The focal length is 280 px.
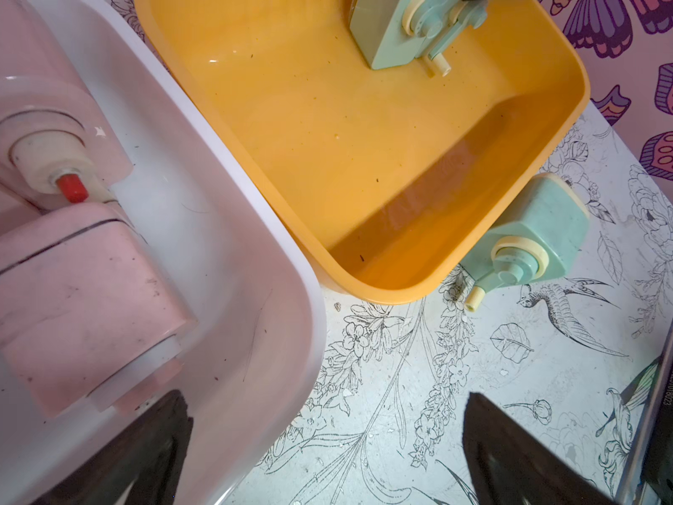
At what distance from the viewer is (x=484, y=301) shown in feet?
0.880

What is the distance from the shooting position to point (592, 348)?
0.301m

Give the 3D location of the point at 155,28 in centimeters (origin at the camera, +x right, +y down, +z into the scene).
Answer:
(-9.8, -11.3, 14.7)

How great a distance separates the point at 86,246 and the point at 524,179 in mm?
262

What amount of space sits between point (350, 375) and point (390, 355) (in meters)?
0.037

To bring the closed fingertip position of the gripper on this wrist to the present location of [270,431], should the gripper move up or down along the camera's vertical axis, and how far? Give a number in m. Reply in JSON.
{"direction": "down", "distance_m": 0.023}

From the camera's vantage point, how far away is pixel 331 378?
0.673 feet

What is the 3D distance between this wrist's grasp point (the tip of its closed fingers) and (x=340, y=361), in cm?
11.7

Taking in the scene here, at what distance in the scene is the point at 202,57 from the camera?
0.213 metres

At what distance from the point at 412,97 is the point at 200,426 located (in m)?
0.318

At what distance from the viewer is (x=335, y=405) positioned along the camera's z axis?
0.202m

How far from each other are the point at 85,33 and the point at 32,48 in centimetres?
4.5

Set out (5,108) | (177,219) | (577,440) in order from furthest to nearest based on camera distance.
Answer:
1. (577,440)
2. (177,219)
3. (5,108)

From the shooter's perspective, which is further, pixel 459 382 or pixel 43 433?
pixel 459 382

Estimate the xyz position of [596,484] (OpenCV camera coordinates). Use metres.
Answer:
(0.229, 0.191, 0.262)

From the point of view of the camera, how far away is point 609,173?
39.0 centimetres

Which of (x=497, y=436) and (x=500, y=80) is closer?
(x=497, y=436)

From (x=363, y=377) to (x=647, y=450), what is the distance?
30.9 centimetres

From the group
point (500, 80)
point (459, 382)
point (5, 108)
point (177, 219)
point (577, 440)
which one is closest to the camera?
point (5, 108)

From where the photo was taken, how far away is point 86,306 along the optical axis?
10.2cm

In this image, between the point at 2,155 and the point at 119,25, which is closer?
the point at 2,155

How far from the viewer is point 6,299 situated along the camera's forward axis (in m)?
0.095

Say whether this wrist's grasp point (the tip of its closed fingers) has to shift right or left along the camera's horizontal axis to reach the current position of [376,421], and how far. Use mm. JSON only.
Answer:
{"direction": "right", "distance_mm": 32}

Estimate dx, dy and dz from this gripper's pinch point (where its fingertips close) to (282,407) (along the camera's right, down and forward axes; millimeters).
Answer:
(-21, 15, 29)

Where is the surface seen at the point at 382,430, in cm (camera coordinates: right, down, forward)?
(3.3, 12.1, 20.9)

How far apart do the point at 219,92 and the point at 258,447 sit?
0.746 feet

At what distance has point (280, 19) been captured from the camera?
0.796 feet
